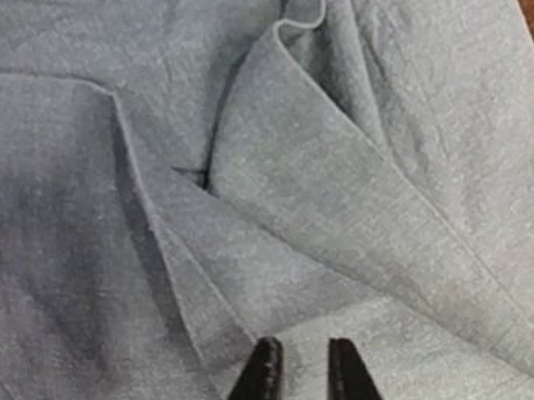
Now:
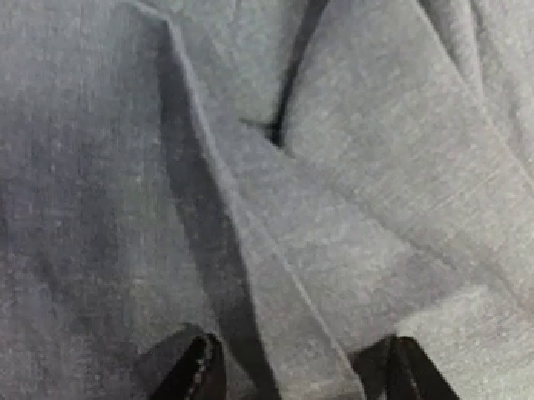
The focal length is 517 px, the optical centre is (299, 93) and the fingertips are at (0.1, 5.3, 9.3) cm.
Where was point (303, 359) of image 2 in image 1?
[222, 344]
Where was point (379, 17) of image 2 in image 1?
[274, 84]
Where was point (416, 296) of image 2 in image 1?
[324, 304]
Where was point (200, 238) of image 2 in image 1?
[149, 261]
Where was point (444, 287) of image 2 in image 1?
[348, 298]
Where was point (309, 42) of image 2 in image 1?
[225, 105]
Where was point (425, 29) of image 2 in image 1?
[314, 91]
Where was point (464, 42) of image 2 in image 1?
[360, 94]
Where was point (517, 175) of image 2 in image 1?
[419, 202]
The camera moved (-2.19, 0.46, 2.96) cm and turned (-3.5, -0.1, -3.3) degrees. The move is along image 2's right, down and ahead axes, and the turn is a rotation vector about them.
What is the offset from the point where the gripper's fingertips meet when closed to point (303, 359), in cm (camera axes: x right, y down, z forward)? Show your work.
Match in image 1: (222, 344)
Lens distortion: too large to triangulate
Depth by eye ≈ 8.9 cm
Right of the camera ≈ 0.1 cm
Down from the camera ≈ 5.0 cm
From the fingertips = (right, down, depth) − fingertips = (0.1, 5.0, 8.9) − (0.1, 5.3, 9.3) = (0.0, -0.3, -0.4) cm
Is that point where the fingertips would close? yes
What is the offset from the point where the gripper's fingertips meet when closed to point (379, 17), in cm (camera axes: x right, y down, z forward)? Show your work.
Match in image 1: (274, 84)
Lens distortion: small
With the camera's turn undone = (274, 84) rotated by (3.5, 0.1, 3.3) degrees = (276, 51)
Disparity in x = 276 − 379 = -103 px
Pixels from centre = 276 − 299 = -23 px
Depth = (focal length × move right − pixels from centre × move ahead) / disparity = (517 × (-2.19) − (-23) × 2.96) / (-103) = (-1132.23 − (-68.08)) / (-103) = -1064.15 / (-103) = 10.3 cm
Right of the camera = (x − centre x) × depth / focal length = (379 − 299) × 10.3 / 517 = 1.6 cm
Down from the camera = (y − centre y) × depth / focal length = (17 − 93) × 10.3 / 517 = -1.5 cm
From the fingertips = (right, down, depth) − fingertips = (1.6, -1.5, 10.3) − (0.1, 5.3, 9.3) = (1.5, -6.8, 1.0) cm
Is that point where the fingertips would close? no
